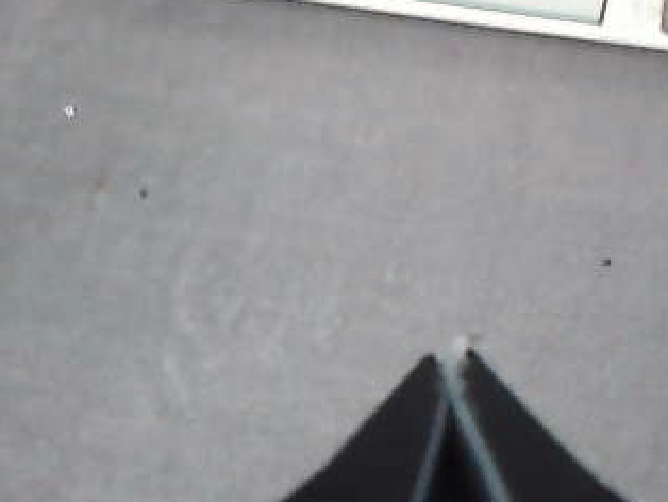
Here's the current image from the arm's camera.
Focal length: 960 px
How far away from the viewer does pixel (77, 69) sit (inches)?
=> 22.0 inches
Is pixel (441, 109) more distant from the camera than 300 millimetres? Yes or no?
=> yes
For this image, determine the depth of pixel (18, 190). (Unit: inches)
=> 20.9 inches
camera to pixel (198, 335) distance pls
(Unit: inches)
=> 19.3 inches
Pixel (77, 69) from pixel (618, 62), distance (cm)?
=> 30.7 centimetres
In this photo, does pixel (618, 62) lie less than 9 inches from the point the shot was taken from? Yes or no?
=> no
